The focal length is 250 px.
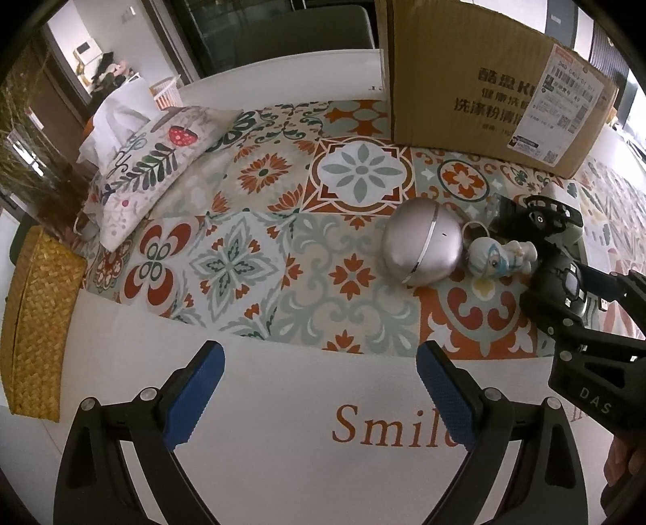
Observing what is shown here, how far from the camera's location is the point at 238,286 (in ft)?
0.583

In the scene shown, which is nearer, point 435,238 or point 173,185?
point 435,238

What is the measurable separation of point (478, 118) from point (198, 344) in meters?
0.295

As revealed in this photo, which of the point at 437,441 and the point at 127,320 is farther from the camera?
the point at 127,320

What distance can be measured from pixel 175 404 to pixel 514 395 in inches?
7.35

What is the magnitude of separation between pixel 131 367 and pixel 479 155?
0.393m

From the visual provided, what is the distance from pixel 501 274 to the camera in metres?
0.129

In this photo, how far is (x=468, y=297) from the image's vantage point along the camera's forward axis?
14.6 centimetres

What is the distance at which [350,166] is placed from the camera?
0.686 ft

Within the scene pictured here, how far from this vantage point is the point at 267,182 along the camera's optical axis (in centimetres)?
21.5

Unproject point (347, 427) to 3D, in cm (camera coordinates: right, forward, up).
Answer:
(1.6, 12.8, -9.1)

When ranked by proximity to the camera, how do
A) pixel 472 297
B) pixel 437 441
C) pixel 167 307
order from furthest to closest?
pixel 167 307 → pixel 472 297 → pixel 437 441

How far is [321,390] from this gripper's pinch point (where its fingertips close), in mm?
37

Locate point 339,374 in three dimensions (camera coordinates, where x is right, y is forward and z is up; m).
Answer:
(0.012, 0.142, -0.061)

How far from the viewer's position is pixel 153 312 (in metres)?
0.183

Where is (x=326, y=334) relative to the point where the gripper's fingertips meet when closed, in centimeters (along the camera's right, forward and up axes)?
(0.4, 2.3, -0.3)

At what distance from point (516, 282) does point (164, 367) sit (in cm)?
27.9

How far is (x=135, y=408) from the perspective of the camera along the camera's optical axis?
55 mm

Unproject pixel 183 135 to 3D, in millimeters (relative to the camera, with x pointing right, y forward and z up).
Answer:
(-157, 222, 160)

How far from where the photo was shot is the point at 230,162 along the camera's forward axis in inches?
9.58

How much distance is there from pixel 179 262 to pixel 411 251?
0.189 meters

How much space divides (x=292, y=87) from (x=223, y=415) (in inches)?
16.77

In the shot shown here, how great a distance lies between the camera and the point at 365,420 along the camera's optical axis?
12.8 centimetres

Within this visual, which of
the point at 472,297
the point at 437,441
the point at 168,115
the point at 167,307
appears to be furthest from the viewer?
the point at 168,115

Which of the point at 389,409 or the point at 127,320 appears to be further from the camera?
the point at 127,320

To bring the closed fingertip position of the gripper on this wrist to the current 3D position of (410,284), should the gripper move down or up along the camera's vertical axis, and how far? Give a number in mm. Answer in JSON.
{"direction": "up", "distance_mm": 29}

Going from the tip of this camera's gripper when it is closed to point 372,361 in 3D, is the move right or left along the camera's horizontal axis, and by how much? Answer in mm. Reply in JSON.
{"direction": "right", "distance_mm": 32}
